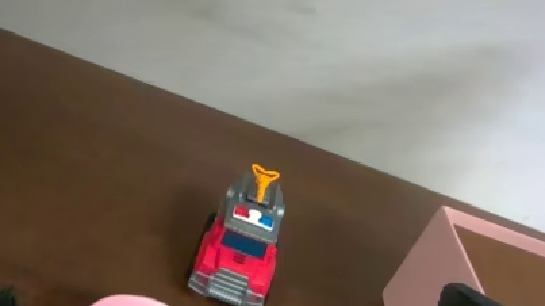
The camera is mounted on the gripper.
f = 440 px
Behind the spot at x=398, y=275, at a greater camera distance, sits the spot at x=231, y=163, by 0.12 m.
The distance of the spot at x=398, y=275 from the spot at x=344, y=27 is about 0.32 m.
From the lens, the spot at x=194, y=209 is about 0.41 m away.
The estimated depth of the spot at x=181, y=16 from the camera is 0.59 m.
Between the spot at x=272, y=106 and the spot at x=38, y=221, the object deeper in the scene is the spot at x=272, y=106.
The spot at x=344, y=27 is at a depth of 0.57 m.
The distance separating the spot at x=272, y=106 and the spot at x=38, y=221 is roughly 0.37 m.
